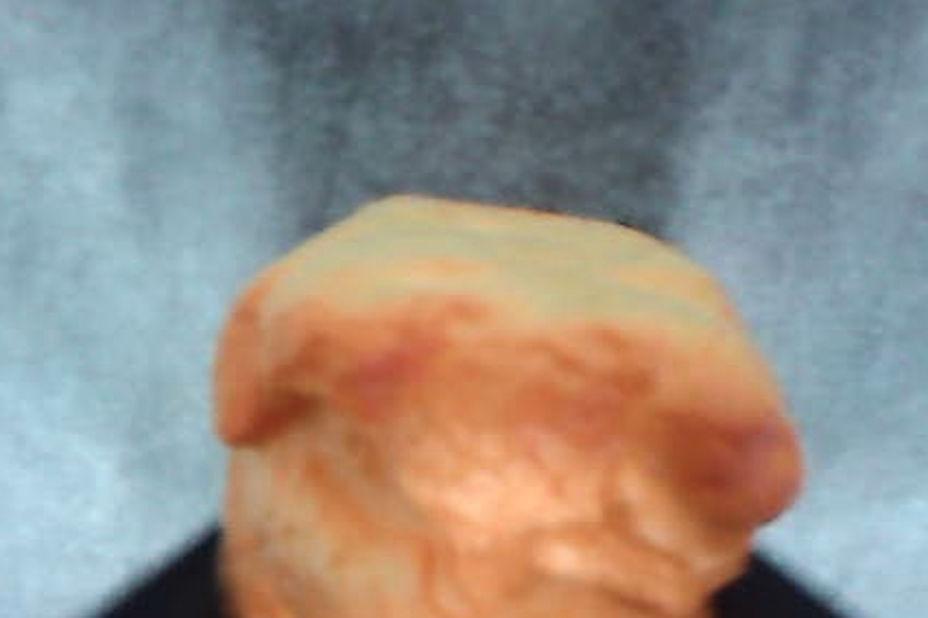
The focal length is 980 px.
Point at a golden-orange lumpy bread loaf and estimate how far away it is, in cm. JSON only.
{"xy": [505, 426], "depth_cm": 7.5}
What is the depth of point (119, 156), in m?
0.12
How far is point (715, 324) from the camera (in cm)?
8.6
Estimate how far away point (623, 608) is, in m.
0.08
